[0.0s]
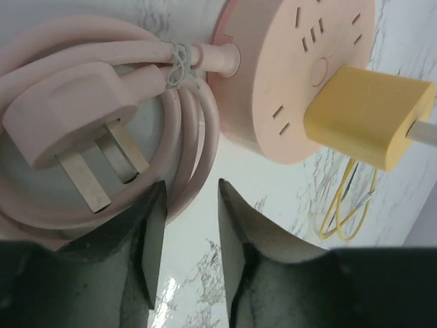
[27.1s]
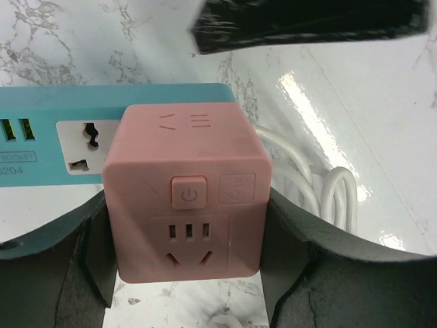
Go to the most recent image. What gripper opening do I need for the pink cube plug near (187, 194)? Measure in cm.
5.7 cm

